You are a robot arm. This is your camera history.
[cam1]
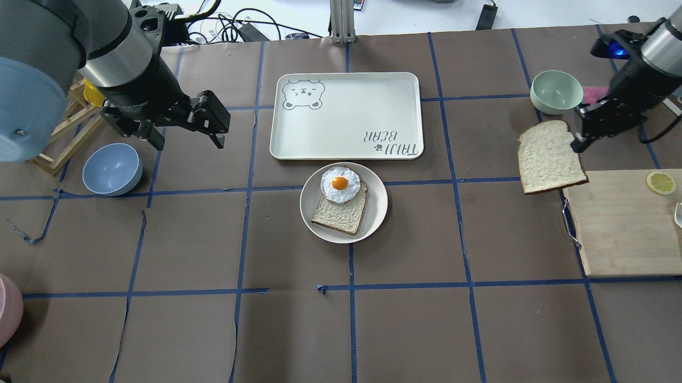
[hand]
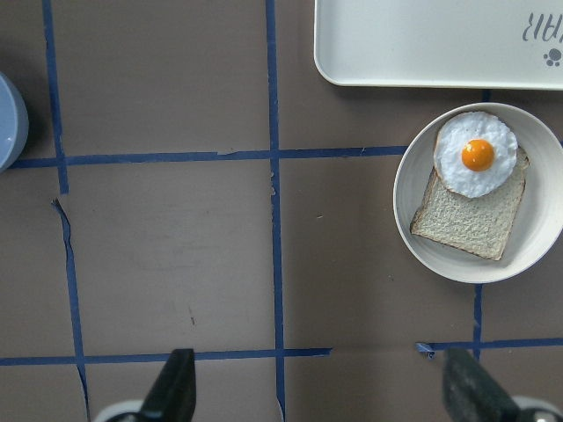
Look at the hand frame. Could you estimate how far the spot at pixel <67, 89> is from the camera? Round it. about 18 inches
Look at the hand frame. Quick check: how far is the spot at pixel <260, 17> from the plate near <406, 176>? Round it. about 9 inches
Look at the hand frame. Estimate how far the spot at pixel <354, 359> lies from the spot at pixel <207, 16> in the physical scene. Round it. about 17 inches
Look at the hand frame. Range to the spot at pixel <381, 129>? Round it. about 18 inches
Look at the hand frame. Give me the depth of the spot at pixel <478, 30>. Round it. about 18 inches
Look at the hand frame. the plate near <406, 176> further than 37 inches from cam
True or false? false
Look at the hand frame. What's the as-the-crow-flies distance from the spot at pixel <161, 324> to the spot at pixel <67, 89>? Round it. about 11 inches
